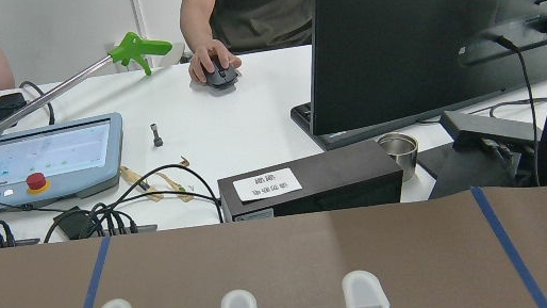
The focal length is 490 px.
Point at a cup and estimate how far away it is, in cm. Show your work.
Location: (399, 145)
Opposite edges: (392, 133), (414, 168)
Size in the image = √((414 − 392)² + (168 − 133)²) = 41 px
Actual size ≈ 6.1 cm
Depth = focal length × actual size ÷ size in the image = 490 × 6.1 ÷ 41 = 72.9 cm
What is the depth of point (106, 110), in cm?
103.6
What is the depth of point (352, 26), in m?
0.507
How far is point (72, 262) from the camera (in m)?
0.532
